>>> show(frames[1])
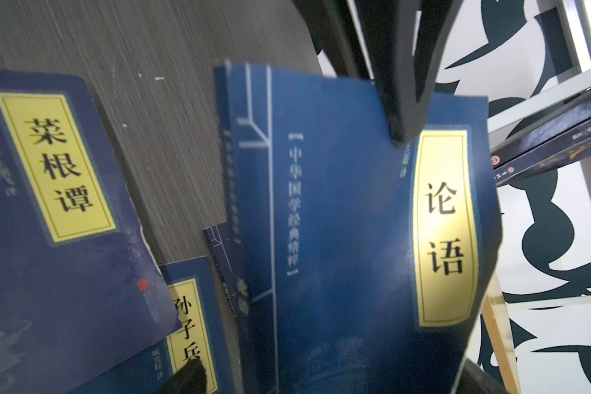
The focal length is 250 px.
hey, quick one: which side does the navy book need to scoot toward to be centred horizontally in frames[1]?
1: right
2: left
1

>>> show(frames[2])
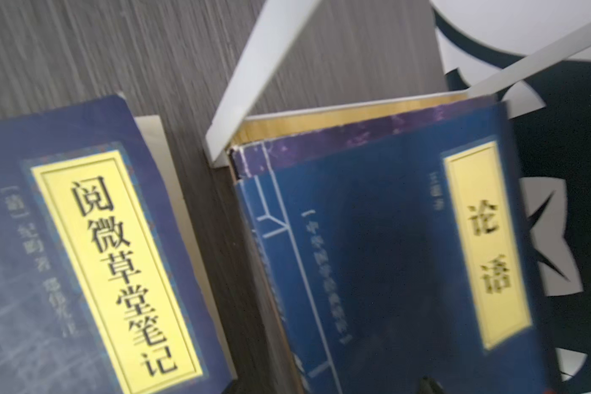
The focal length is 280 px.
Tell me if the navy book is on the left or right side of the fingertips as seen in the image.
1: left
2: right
2

